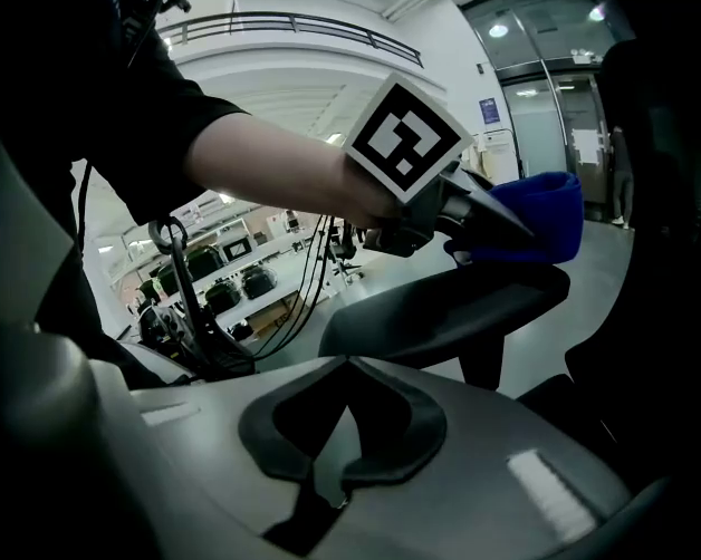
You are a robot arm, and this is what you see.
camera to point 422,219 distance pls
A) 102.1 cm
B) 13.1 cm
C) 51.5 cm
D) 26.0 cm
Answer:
B)
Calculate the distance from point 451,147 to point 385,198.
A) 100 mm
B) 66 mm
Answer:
B)
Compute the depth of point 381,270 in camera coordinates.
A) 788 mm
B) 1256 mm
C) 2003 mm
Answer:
C)
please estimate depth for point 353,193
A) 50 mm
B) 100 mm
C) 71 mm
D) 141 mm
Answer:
D)
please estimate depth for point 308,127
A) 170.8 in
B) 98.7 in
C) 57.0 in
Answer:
B)
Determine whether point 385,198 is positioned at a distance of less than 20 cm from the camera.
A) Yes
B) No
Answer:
A)
